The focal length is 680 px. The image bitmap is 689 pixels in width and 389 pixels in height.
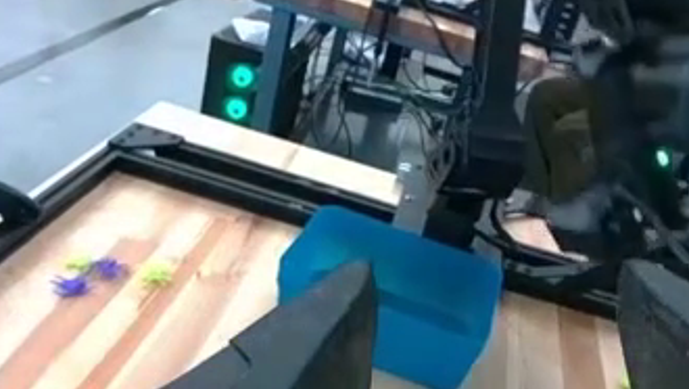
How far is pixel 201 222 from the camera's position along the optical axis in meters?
0.714

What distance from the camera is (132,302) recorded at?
0.596 m

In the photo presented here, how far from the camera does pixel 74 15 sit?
11.296 ft

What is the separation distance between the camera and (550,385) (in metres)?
0.605

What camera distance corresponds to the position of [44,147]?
2404 mm

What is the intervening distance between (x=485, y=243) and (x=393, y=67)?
210.7 cm

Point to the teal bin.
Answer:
(389, 295)

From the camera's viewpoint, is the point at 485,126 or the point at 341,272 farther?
the point at 485,126

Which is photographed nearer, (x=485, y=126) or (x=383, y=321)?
(x=383, y=321)

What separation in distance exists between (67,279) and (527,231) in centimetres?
50.8

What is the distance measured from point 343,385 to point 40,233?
0.623m

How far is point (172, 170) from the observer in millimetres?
757

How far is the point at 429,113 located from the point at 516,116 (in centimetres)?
208.8

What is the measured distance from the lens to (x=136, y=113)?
2.744 m

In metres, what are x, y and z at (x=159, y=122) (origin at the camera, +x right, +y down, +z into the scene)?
(-0.218, -0.087, 0.851)

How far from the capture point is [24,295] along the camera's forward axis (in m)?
0.577

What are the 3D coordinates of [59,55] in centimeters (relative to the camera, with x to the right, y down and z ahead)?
(-119.0, -59.1, 304.3)

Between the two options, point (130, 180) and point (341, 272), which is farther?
point (130, 180)
